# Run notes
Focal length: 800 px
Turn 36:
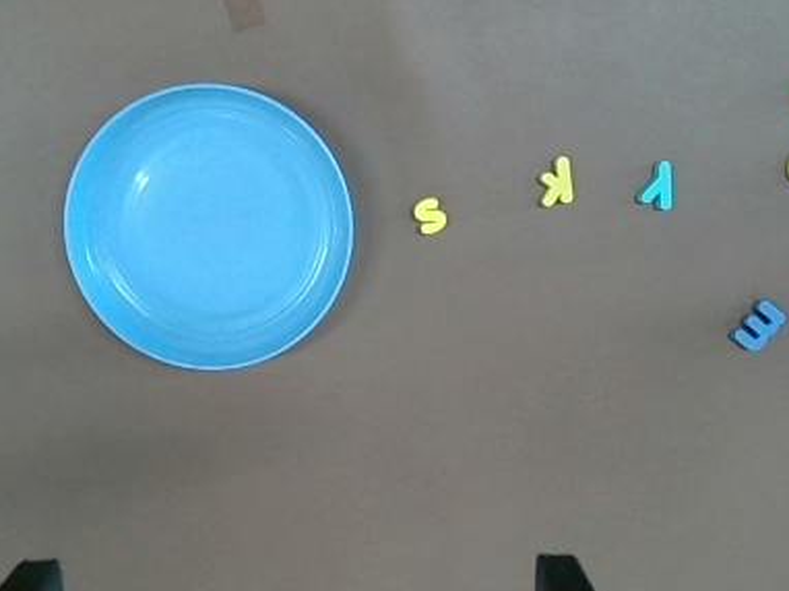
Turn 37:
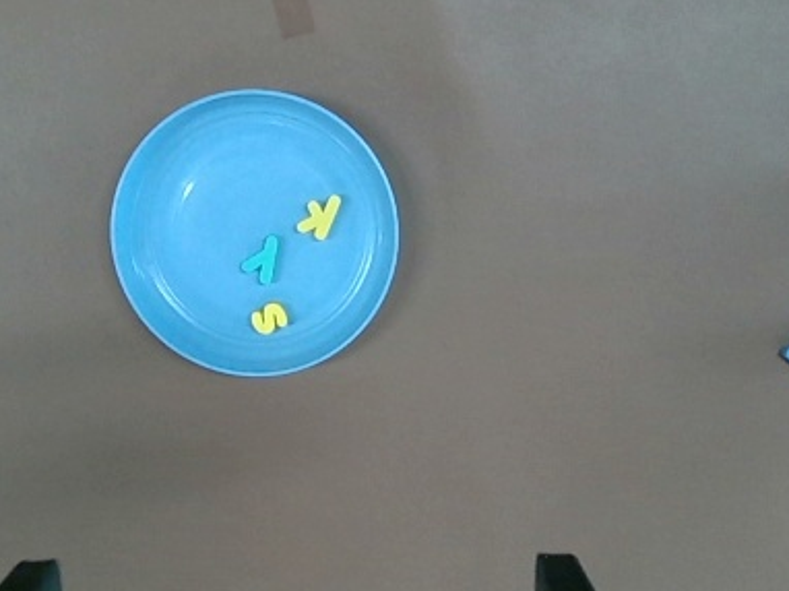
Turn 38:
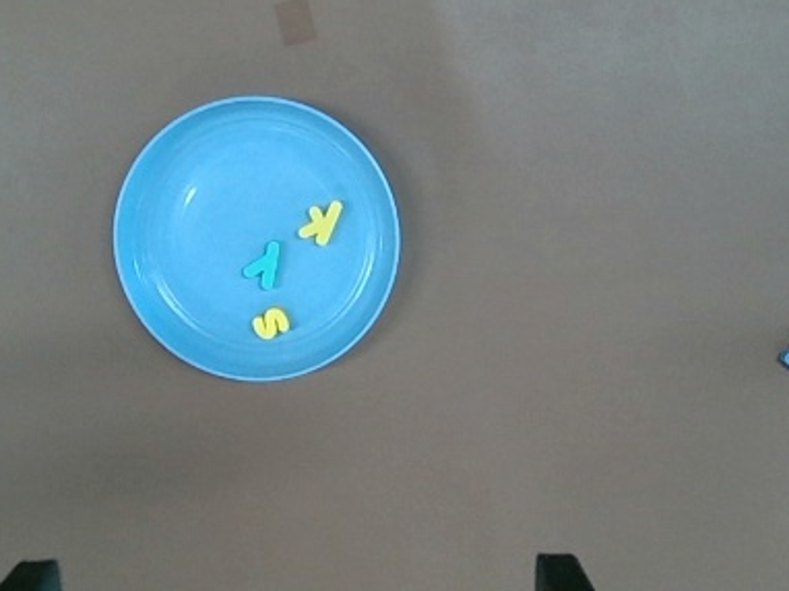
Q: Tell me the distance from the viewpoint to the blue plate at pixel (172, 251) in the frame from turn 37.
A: Roughly 0.571 metres
